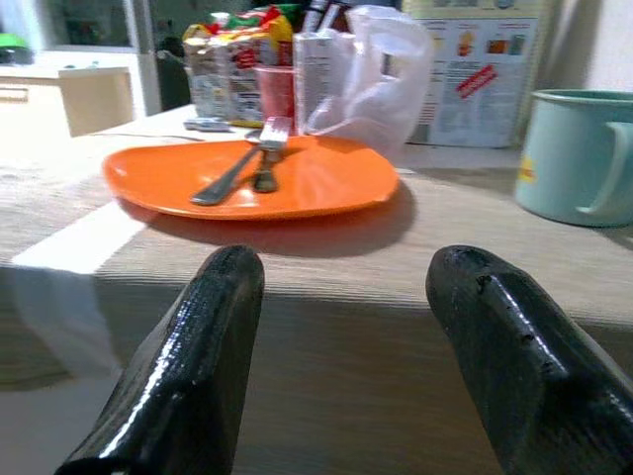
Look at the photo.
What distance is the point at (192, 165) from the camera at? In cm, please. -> The point at (192, 165) sits about 35.0 centimeters away.
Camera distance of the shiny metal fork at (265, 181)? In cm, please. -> Roughly 31.0 centimeters.
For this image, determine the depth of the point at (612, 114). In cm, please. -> I'd say 23.0 centimeters.
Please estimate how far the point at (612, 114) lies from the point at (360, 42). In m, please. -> Straight line: 0.210 meters.
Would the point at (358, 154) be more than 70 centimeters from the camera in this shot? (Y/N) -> N
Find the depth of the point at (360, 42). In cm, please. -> Estimated at 35.9 centimeters.
